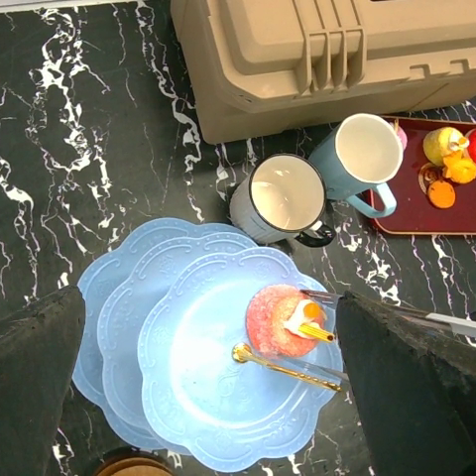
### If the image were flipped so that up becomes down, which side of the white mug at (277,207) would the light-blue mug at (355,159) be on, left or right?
right

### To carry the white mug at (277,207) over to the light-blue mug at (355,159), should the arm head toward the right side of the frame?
yes

